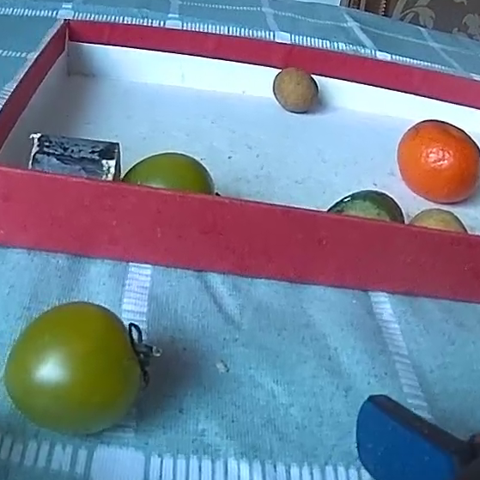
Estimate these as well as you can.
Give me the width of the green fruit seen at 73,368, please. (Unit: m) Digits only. 0.033
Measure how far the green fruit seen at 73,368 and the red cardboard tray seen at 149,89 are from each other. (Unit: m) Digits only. 0.242
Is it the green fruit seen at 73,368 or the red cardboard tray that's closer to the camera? green fruit
